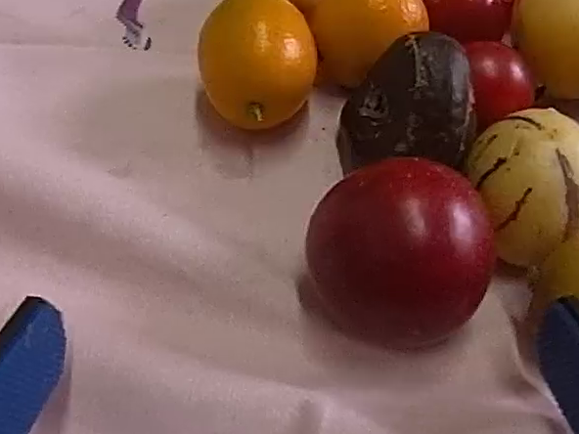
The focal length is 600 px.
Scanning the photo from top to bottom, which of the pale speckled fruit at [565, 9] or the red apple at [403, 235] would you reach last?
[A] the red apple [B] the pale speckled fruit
A
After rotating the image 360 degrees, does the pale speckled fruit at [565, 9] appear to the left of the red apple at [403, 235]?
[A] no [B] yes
A
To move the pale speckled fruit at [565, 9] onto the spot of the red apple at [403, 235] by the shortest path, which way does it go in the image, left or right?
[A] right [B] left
B
